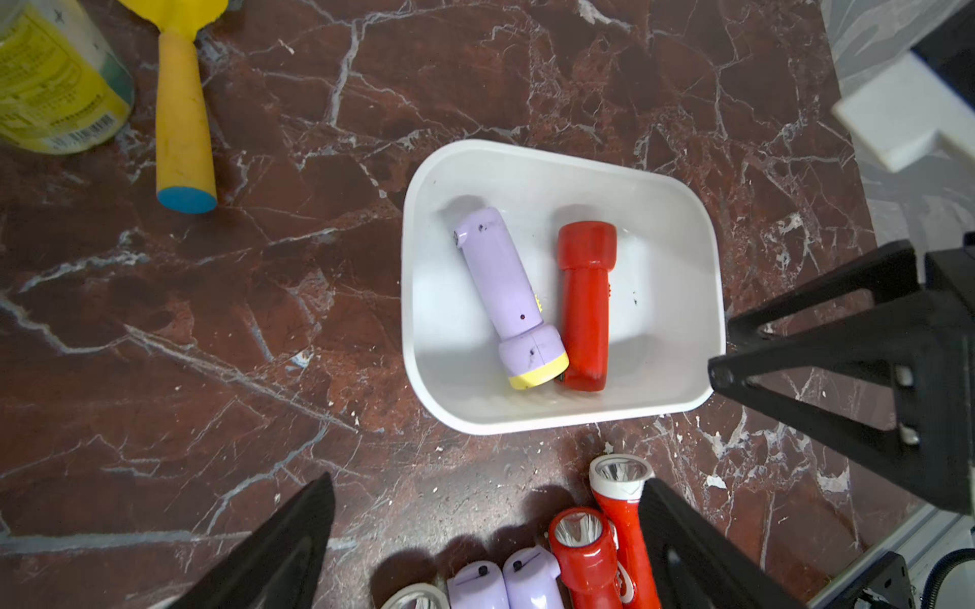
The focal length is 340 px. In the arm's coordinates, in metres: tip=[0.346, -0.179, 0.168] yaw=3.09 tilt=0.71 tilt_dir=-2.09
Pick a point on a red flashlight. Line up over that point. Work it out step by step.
Red flashlight: at (584, 306)
Where the gripper would land: (404, 414)
Offset right in the image: about 0.127 m
Offset up in the image: about 0.074 m
Image right, in the arm's axes = (cos(yaw), sin(yaw)) = (cos(3.09), sin(3.09)) = (-0.999, 0.052)
Image up, in the arm's axes = (-sin(yaw), cos(yaw)) = (-0.052, -0.999)
Move = offset right * image right + offset up * image up = 0.127 * (-0.999, 0.052) + 0.074 * (-0.052, -0.999) = (-0.131, -0.067) m
New position = tip + move = (0.346, -0.179) + (-0.131, -0.067) = (0.215, -0.246) m
Length of the move = sqrt((-0.131)^2 + (-0.067)^2) = 0.147 m
Lined up already (within 0.02 m)? 0.147 >= 0.02, so no
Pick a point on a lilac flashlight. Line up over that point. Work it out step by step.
Lilac flashlight: at (505, 294)
Where the gripper would land: (404, 414)
Offset right in the image: about 0.060 m
Offset up in the image: about 0.077 m
Image right, in the arm's axes = (cos(yaw), sin(yaw)) = (cos(3.09), sin(3.09)) = (-0.999, 0.052)
Image up, in the arm's axes = (-sin(yaw), cos(yaw)) = (-0.052, -0.999)
Move = offset right * image right + offset up * image up = 0.060 * (-0.999, 0.052) + 0.077 * (-0.052, -0.999) = (-0.064, -0.074) m
New position = tip + move = (0.346, -0.179) + (-0.064, -0.074) = (0.282, -0.253) m
Length of the move = sqrt((-0.064)^2 + (-0.074)^2) = 0.098 m
Lined up already (within 0.02 m)? 0.098 >= 0.02, so no
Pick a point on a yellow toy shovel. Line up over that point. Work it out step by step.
Yellow toy shovel: at (181, 122)
Where the gripper would land: (404, 414)
Offset right in the image: about -0.132 m
Offset up in the image: about 0.157 m
Image right, in the arm's axes = (cos(yaw), sin(yaw)) = (cos(3.09), sin(3.09)) = (-0.999, 0.052)
Image up, in the arm's axes = (-sin(yaw), cos(yaw)) = (-0.052, -0.999)
Move = offset right * image right + offset up * image up = -0.132 * (-0.999, 0.052) + 0.157 * (-0.052, -0.999) = (0.124, -0.164) m
New position = tip + move = (0.346, -0.179) + (0.124, -0.164) = (0.470, -0.343) m
Length of the move = sqrt(0.124^2 + (-0.164)^2) = 0.206 m
Lined up already (within 0.02 m)? 0.206 >= 0.02, so no
